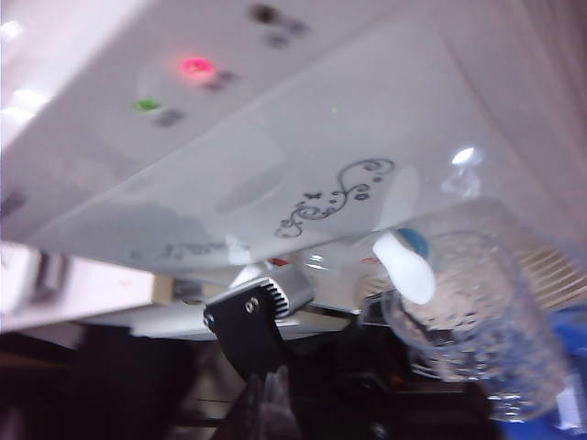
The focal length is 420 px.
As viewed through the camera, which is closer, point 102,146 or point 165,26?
point 165,26

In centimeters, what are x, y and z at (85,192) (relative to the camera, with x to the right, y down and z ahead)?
(-8.9, -1.1, 17.5)

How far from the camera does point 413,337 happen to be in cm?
23.9

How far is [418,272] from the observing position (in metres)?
0.196

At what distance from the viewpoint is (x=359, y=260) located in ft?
1.359

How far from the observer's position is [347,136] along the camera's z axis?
131mm

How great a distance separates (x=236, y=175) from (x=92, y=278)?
0.494 meters

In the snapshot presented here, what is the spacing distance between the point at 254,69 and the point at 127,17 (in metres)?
0.031

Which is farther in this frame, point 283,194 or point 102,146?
point 283,194

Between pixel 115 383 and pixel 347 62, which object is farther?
pixel 115 383

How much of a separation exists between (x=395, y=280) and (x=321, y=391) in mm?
70

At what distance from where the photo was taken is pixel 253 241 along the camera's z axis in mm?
224

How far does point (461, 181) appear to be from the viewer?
15.8cm

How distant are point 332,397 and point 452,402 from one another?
0.058 m

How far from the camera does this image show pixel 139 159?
14.7 centimetres

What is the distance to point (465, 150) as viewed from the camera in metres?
0.139

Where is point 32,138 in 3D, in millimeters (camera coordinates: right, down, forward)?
(-88, -26, 139)
